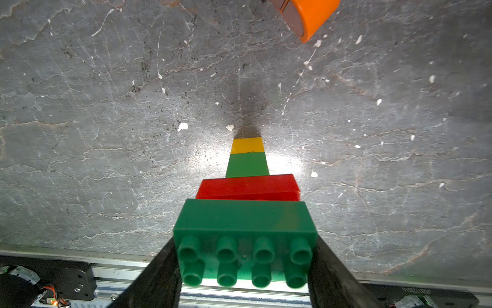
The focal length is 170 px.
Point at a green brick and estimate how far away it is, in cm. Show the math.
Position in the image: (238, 240)
Endpoints: (175, 242), (315, 245)
Size in the image = √((315 - 175)² + (245 - 242)²) = 140 px
True size ≈ 6.2 cm
Depth = focal length · true size / size in the image = 170 · 6.2 / 140 = 7.5 cm
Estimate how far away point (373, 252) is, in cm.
25.0
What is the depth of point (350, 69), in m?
0.17
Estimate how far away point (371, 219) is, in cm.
23.0
